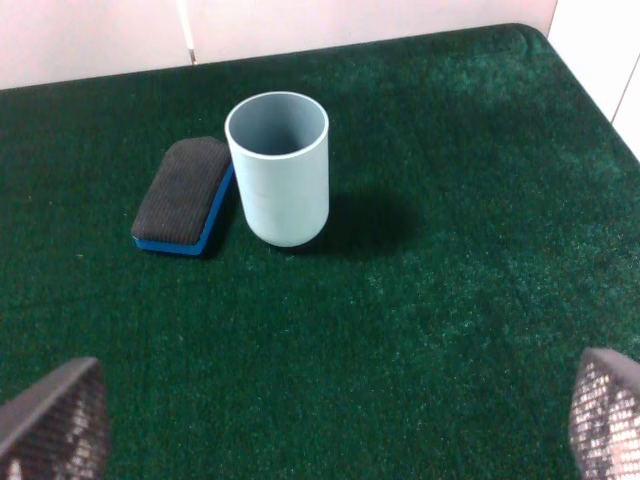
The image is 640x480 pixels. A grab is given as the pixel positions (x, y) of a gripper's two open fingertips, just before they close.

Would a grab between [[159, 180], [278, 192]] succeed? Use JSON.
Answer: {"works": false, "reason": "finger_hits_object"}

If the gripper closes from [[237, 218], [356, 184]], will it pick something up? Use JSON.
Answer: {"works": false, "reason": "slips"}

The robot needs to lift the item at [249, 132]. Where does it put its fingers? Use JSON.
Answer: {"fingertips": [[218, 161], [341, 149]]}

